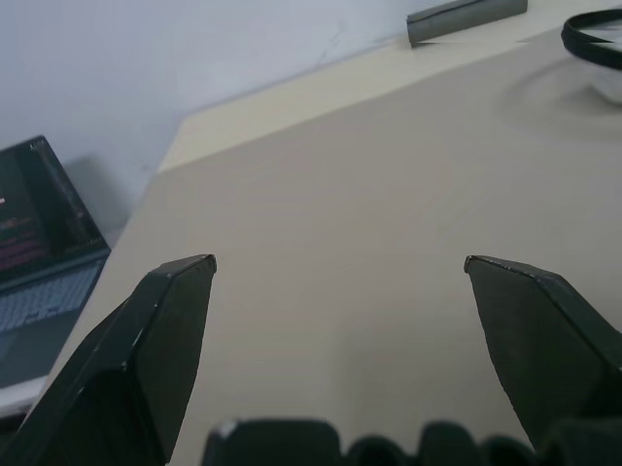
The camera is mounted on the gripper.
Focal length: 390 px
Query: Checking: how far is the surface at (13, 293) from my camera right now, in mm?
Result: ~749 millimeters
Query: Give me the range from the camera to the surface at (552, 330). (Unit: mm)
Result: ~69 millimeters
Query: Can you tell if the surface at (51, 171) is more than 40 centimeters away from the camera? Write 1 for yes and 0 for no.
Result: 1
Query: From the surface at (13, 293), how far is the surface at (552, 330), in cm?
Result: ~94.2 centimeters
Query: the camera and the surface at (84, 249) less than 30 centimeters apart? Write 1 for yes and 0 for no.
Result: 0
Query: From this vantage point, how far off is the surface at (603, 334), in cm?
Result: ~6.3 centimeters
